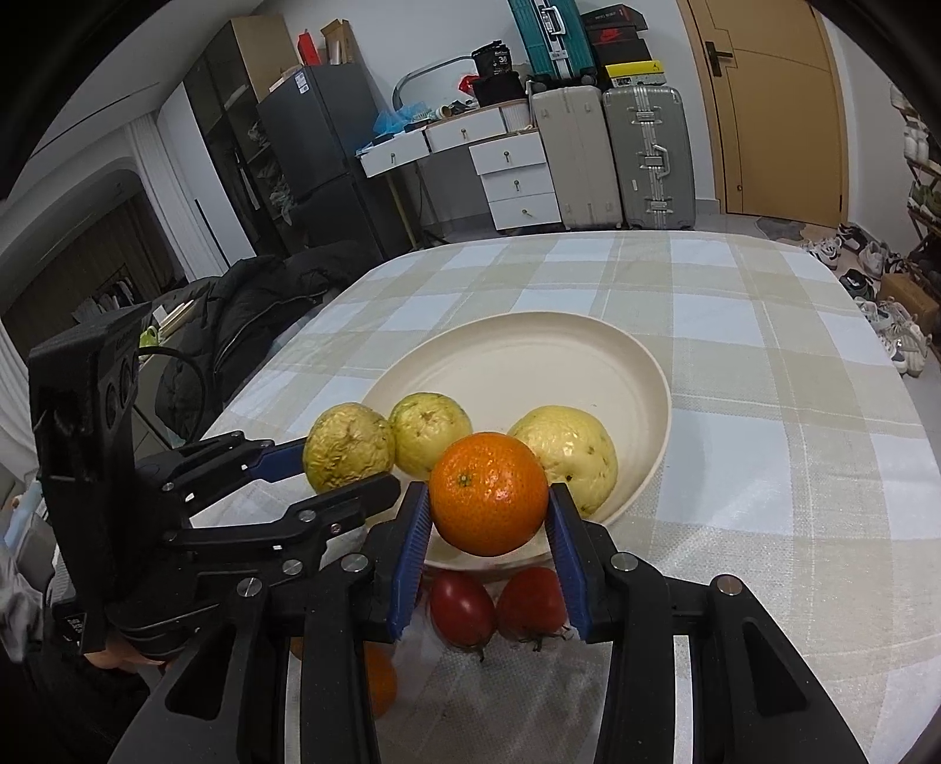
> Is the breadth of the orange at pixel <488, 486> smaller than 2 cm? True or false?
False.
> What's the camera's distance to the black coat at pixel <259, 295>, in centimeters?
~67.9 cm.
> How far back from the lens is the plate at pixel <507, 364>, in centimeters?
~26.0 cm.
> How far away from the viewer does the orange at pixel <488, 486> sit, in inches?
~4.2 in.
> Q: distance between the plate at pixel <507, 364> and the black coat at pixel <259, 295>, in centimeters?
~71.4 cm.
